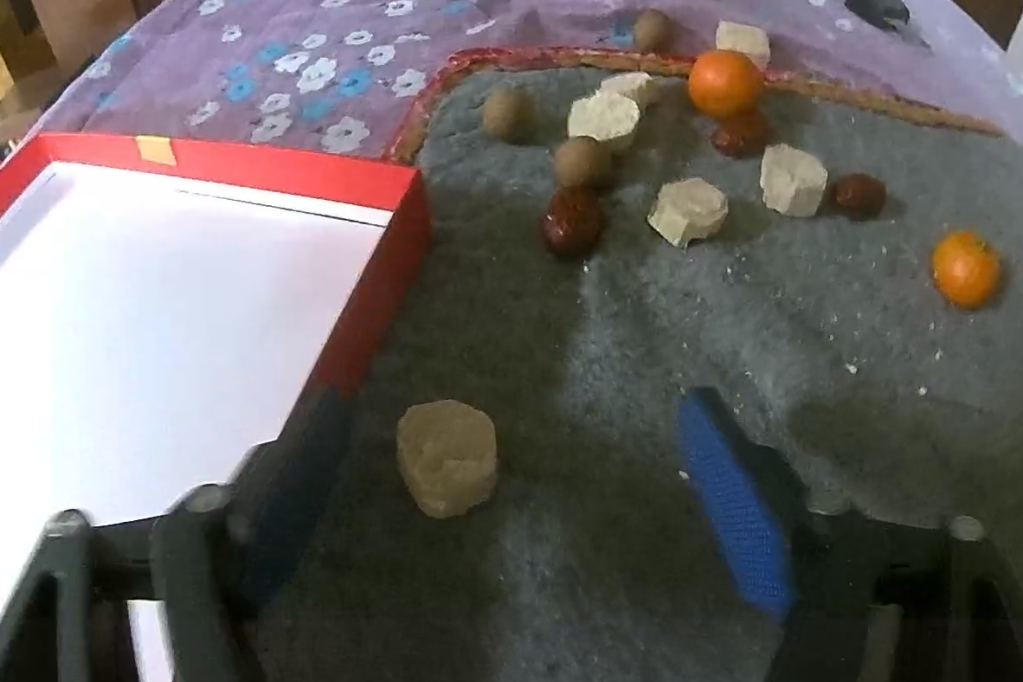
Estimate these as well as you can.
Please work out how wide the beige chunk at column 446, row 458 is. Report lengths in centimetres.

~2.4 cm

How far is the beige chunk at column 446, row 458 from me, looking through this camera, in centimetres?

~12.2 cm

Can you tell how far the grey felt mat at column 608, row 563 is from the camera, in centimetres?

~11.7 cm

